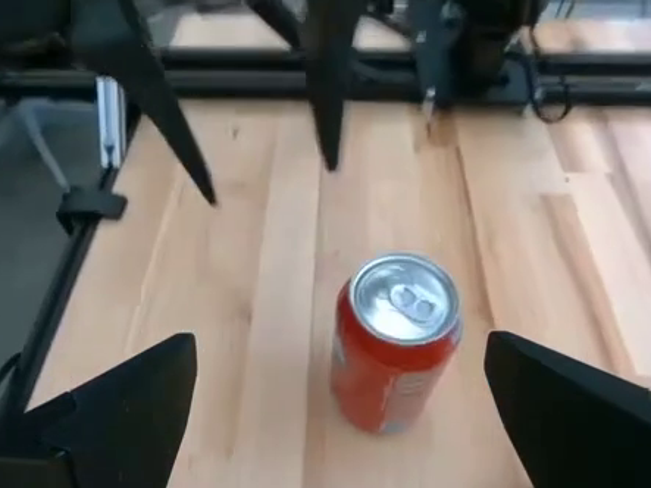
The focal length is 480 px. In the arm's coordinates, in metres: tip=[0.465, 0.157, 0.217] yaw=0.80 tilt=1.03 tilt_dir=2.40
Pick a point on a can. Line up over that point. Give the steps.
Can: at (398, 322)
Where the gripper would land: below the image
Offset right in the image ≈ 0.031 m
Offset up in the image ≈ 0.066 m
Image right, in the arm's axes = (cos(yaw), sin(yaw)) = (cos(0.80), sin(0.80)) = (0.697, 0.717)
Image up, in the arm's axes = (-sin(yaw), cos(yaw)) = (-0.717, 0.697)
Move = offset right × image right + offset up × image up = 0.031 × (0.697, 0.717) + 0.066 × (-0.717, 0.697) = (-0.026, 0.068) m
New position = tip + move = (0.465, 0.157) + (-0.026, 0.068) = (0.439, 0.225) m
Distance to move = √((-0.026)² + 0.068²) = 0.073 m
Already lined up (within 0.02 m)? 0.073 ≥ 0.02, so no
